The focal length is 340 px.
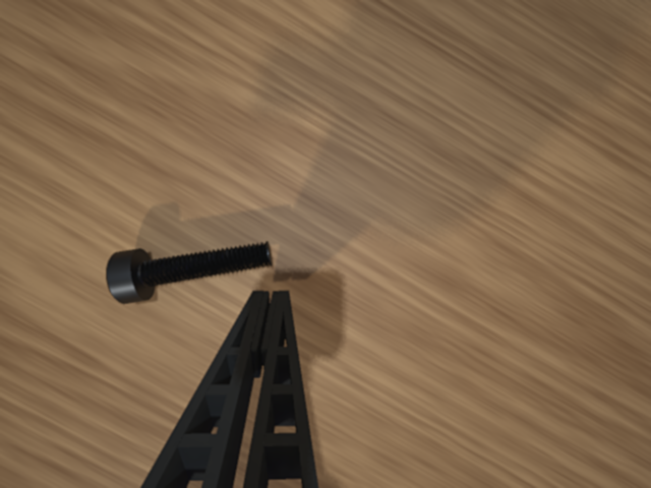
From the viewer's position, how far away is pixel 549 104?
14.7cm

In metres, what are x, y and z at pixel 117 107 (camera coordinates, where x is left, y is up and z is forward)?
(0.082, 0.054, 0.134)

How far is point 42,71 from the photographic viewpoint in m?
0.133

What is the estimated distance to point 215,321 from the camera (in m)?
0.133

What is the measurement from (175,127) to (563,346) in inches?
7.17

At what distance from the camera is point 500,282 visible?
14.2 cm

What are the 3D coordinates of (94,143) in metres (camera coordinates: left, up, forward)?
(0.090, 0.039, 0.133)

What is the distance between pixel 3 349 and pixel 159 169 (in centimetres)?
8.8

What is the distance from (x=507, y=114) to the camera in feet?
0.478

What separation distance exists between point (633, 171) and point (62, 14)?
24.5cm

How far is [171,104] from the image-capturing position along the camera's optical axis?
13.6 cm

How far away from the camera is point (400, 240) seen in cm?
14.0

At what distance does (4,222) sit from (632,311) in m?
0.255

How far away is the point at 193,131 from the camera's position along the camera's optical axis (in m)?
0.136
